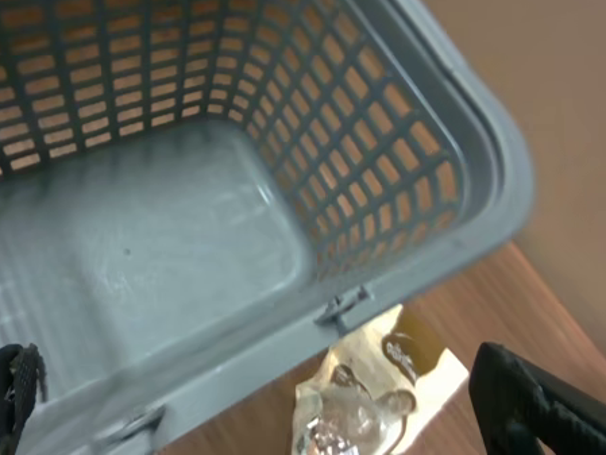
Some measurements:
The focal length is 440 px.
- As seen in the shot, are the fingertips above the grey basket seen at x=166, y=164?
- No.
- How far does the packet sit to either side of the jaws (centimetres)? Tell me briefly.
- Roughly 13.6 cm to the right for the packet.
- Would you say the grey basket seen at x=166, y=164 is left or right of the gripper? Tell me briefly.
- The answer is left.
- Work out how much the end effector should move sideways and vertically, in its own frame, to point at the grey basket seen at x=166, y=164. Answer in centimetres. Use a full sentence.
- The gripper should go 9.5 cm to the left and 9.1 cm down.
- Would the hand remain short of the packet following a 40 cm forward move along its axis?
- no
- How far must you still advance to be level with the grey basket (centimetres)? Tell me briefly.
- The grey basket is 38.4 cm ahead.
